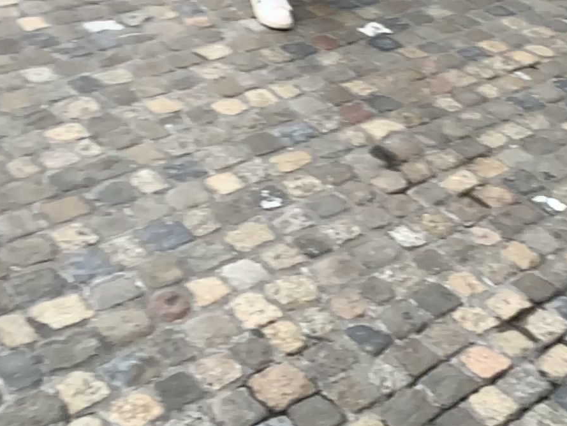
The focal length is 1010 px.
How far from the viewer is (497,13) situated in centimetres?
349

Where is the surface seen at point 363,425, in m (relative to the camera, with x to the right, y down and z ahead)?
(0.15, 0.38, 1.87)

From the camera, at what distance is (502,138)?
2.75m

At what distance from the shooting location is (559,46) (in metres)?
3.29

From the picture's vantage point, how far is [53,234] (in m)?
2.28

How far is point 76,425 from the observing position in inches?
72.2

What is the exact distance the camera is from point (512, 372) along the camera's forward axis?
1998 mm

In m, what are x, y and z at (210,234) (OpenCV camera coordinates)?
(-0.16, 0.05, 2.32)

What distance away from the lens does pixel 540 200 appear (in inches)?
98.5

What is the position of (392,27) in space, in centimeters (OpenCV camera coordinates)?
(36, -61, 331)

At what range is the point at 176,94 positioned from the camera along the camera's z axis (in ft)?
9.31

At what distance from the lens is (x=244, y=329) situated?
2.06 m
